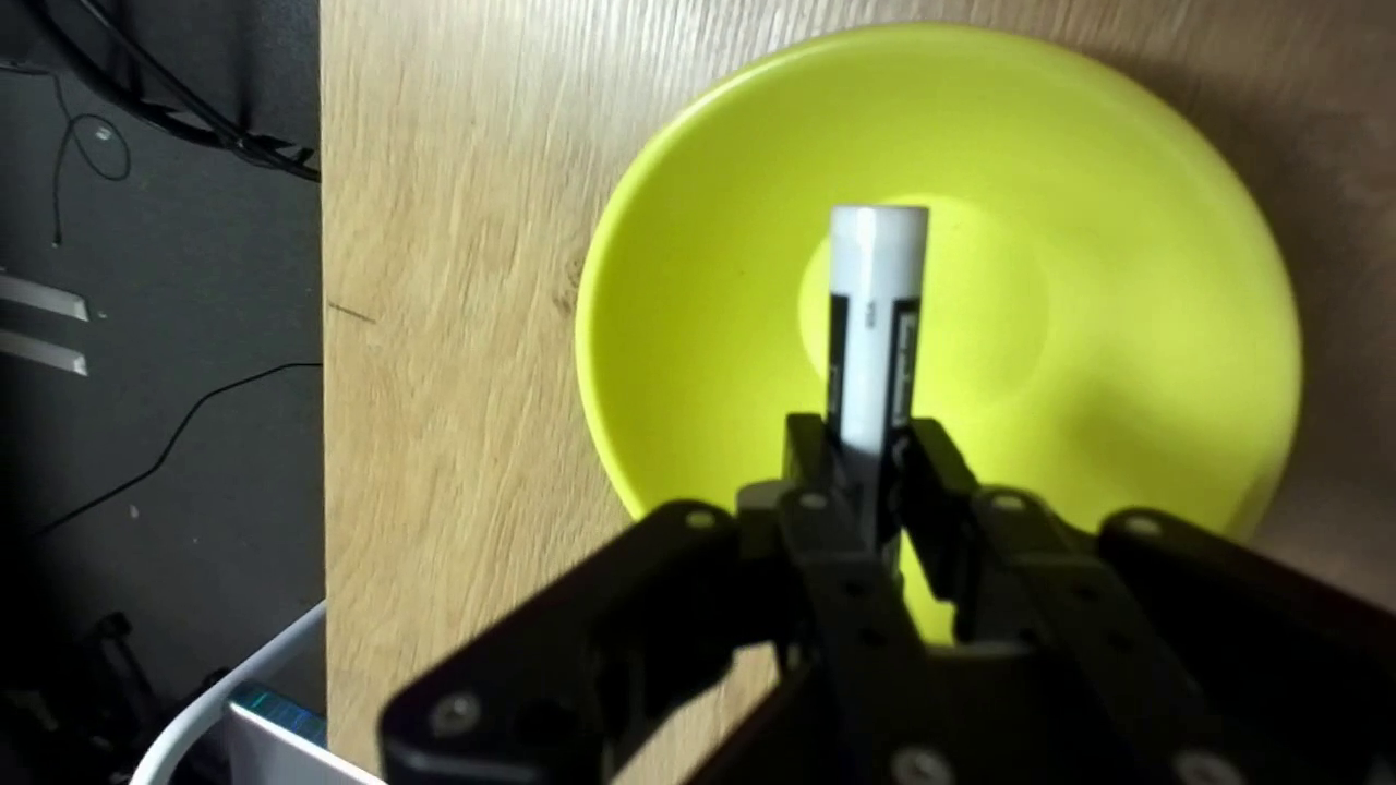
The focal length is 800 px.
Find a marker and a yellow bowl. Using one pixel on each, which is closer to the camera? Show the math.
Marker: at (875, 230), depth ≈ 14.4 cm
Yellow bowl: at (1107, 361), depth ≈ 22.7 cm
Depths: 14.4 < 22.7
Closer: marker
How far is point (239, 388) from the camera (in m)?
1.880
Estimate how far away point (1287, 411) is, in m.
0.173
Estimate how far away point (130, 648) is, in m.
2.505
